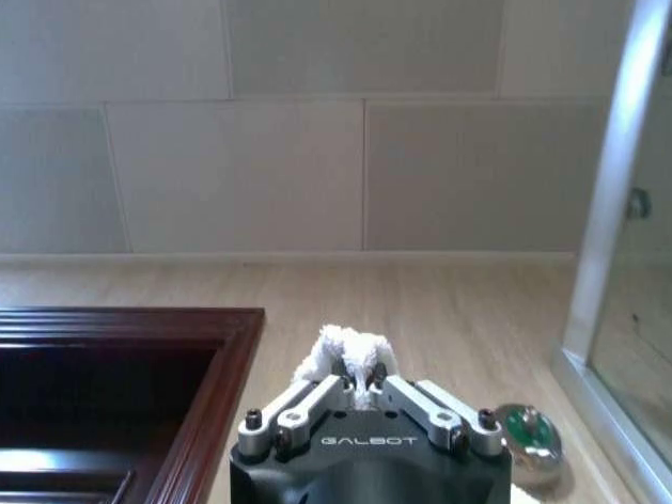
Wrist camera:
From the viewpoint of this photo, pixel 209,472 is 429 mm away.
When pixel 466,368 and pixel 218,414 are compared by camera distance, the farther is pixel 466,368.
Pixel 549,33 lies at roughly 728 mm from the camera.
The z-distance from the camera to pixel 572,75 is 747 mm.
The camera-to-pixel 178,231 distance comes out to 883 mm.
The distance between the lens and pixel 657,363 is 452 mm.
